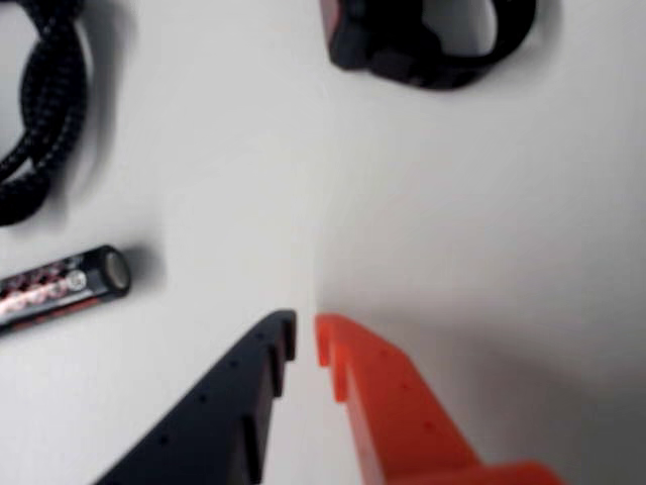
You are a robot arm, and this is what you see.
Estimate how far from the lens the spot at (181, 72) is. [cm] Looks like 16.7 cm.
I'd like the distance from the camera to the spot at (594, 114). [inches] Somewhere near 6.2 in.
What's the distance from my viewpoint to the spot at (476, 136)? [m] 0.159 m, roughly.
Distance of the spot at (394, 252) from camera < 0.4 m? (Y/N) Y.
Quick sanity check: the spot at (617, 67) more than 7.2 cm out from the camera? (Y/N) Y.
